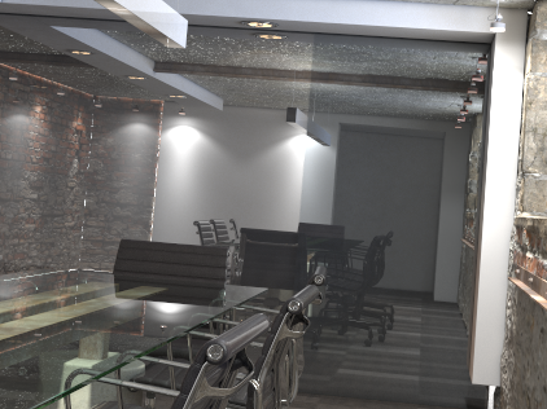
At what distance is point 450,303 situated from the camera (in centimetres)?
634

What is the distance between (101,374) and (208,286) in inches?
85.8

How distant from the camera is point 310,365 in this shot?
254 inches

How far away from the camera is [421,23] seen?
5988 mm

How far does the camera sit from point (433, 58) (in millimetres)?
6359

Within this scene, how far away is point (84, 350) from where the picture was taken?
8.10ft

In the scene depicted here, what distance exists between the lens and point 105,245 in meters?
6.63

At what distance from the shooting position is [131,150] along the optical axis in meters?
6.61

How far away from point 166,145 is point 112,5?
298cm

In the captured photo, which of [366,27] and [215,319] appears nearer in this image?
[215,319]

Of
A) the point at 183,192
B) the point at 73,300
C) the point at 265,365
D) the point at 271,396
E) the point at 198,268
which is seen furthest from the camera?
the point at 183,192

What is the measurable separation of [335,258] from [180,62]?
1.42m

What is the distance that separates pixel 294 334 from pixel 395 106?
3794 mm

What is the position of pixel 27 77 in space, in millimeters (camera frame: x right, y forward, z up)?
(-1431, 6695, 745)

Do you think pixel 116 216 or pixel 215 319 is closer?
pixel 215 319

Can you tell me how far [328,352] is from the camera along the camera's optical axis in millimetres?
6429

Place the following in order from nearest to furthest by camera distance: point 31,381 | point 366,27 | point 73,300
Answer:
point 31,381 → point 73,300 → point 366,27

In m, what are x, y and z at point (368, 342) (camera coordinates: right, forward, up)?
(0.53, 6.40, -0.76)

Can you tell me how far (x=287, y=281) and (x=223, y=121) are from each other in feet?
3.21

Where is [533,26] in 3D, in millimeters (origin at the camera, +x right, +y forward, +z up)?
(1295, 5653, 887)

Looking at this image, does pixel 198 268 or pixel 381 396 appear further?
pixel 381 396

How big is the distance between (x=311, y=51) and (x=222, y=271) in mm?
2034

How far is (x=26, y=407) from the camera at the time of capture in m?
1.81
